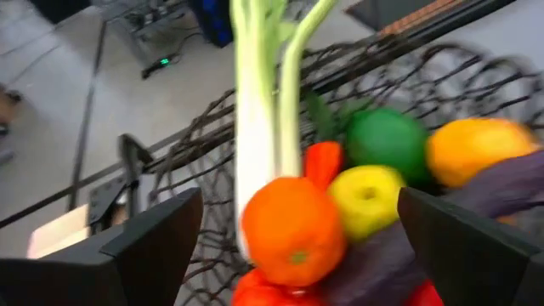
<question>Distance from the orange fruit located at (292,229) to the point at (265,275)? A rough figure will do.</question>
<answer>roughly 4 cm</answer>
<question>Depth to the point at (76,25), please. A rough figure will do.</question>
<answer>roughly 386 cm</answer>
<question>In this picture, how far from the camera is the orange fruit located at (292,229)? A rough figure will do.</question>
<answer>roughly 16 cm</answer>
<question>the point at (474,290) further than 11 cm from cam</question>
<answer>no</answer>
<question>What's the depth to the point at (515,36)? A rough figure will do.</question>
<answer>roughly 35 cm</answer>
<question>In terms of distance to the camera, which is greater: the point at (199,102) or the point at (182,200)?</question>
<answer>the point at (199,102)</answer>
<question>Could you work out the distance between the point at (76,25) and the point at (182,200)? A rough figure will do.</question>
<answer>roughly 503 cm</answer>
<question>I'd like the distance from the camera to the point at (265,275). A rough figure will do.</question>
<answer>roughly 17 cm</answer>
